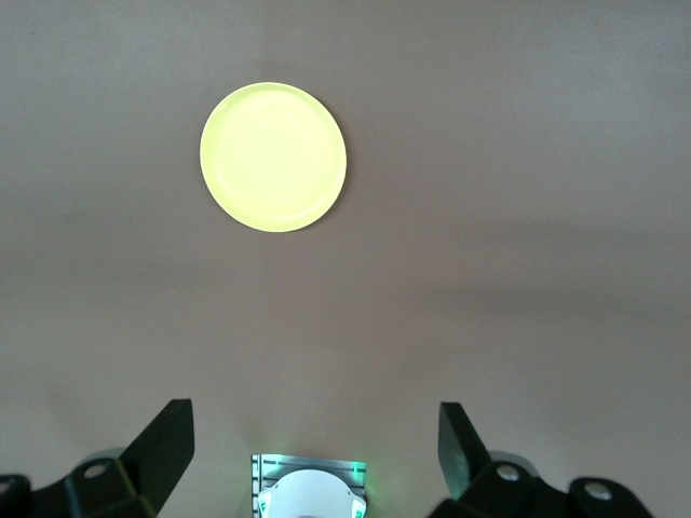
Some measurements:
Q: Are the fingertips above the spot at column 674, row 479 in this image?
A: yes
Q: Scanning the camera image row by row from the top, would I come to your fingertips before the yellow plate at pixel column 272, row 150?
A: no
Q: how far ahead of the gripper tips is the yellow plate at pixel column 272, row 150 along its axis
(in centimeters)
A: 39.7
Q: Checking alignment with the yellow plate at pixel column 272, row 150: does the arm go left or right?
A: left
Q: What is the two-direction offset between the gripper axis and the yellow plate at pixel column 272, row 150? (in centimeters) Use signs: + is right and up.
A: -8.3, 15.7
